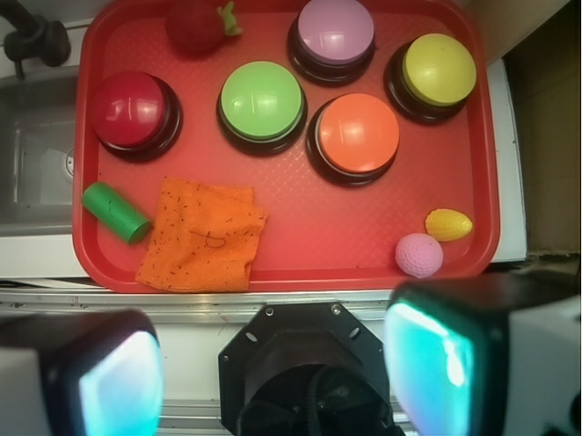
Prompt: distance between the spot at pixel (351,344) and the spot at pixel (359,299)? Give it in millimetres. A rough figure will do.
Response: Close to 42 mm.

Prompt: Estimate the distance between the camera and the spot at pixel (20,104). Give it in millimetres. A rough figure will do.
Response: The depth is 326 mm.

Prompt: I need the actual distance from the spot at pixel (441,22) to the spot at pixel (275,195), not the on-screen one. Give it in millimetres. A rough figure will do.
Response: Straight line: 263 mm.

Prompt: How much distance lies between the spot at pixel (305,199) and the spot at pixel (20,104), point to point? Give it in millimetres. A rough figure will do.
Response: approx 355 mm

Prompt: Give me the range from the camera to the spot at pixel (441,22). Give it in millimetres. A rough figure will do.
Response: I'd estimate 304 mm.

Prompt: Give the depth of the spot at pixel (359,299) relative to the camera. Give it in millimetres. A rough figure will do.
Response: It's roughly 280 mm from the lens.

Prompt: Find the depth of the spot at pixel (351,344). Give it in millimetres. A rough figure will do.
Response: Maybe 263 mm.

